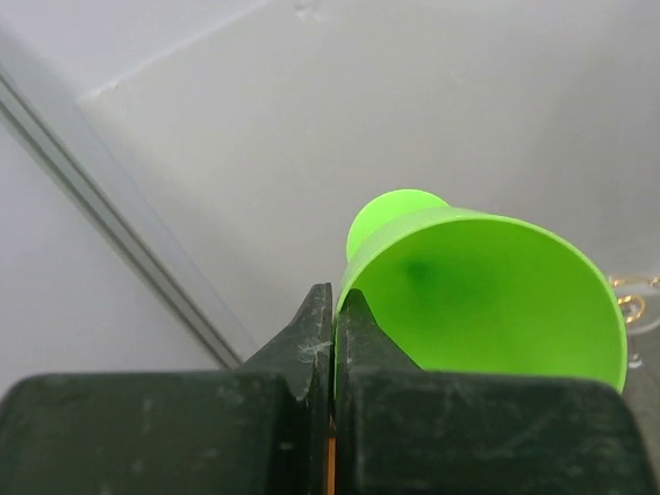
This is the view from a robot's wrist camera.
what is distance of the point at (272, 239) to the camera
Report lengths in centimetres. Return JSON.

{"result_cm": 65.8}

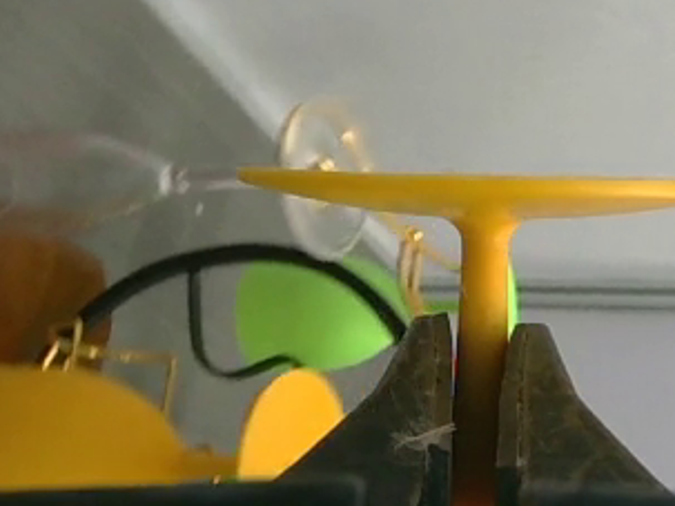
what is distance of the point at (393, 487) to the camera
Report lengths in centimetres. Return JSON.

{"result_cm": 7.9}

